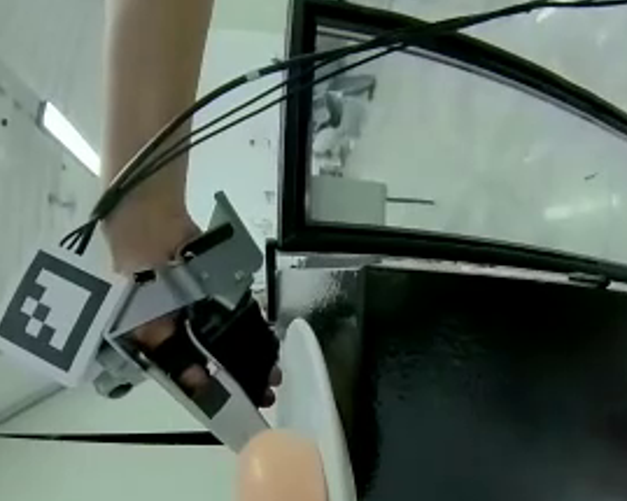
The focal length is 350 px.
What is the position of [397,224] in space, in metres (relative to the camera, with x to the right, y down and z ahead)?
(0.127, -0.042, 0.543)

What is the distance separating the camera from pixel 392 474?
0.094 metres

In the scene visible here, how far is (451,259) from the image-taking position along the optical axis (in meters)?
0.510

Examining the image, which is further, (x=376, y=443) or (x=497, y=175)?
(x=497, y=175)

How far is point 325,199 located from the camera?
50.6 cm

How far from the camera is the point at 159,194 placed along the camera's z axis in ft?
0.768

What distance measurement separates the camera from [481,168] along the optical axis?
0.585 m

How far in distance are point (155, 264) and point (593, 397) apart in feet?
0.834

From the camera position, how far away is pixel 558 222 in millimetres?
615

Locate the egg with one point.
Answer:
(276, 485)

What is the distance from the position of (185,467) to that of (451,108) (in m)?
1.527

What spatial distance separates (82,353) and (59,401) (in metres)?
2.693

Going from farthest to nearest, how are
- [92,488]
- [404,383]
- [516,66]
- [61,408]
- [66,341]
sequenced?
[61,408] > [92,488] > [516,66] > [66,341] > [404,383]

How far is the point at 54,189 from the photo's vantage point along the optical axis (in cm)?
328.4

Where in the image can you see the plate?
(313, 399)

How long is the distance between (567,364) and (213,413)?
0.197m

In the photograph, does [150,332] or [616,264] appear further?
[616,264]

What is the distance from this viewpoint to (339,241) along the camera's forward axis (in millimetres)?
469

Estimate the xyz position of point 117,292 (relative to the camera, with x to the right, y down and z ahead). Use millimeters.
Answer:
(-106, 18, 183)
